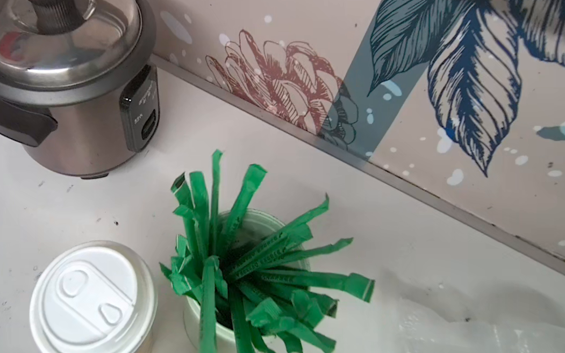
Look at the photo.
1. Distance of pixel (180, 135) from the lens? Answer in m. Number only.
0.537
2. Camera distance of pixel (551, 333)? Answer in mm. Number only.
439
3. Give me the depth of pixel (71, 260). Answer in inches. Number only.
9.3
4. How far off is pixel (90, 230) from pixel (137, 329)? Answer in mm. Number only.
247
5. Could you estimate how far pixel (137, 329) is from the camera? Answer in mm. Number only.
233
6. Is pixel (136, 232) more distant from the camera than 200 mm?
yes
